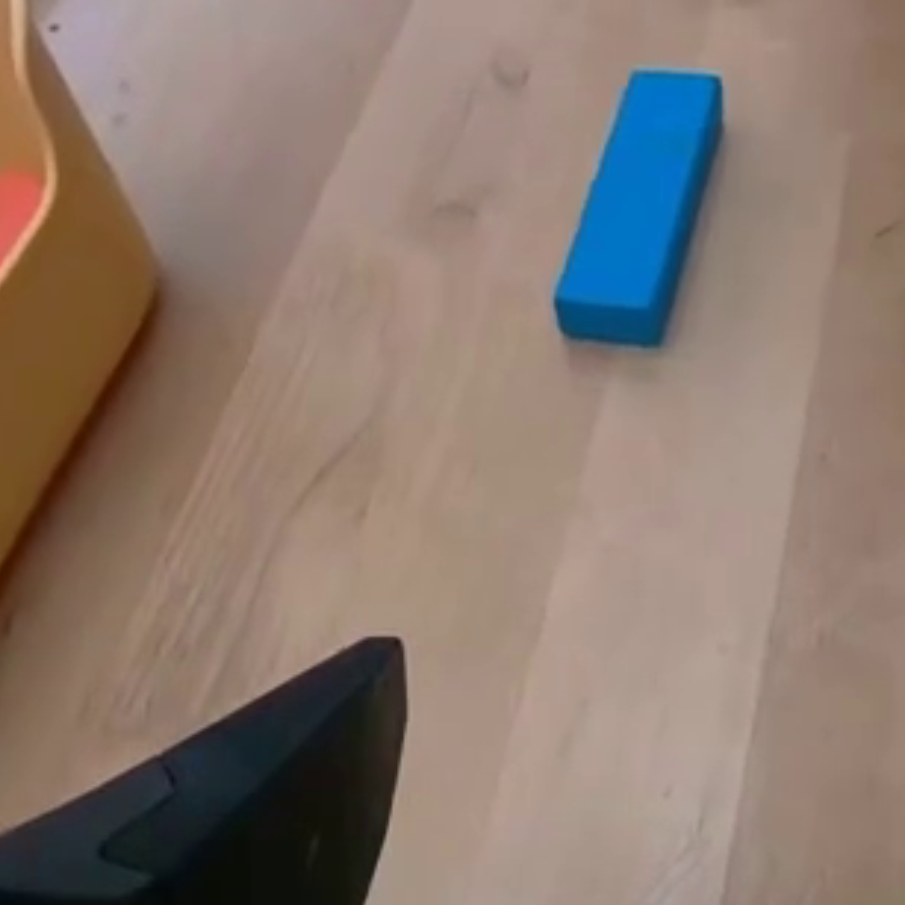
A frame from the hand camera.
How far back from the lens is the blue brick at pixel (623, 269)? Round it.
22cm

is the blue brick at pixel (623, 269) over 1.3cm wide
(Y/N)
Y

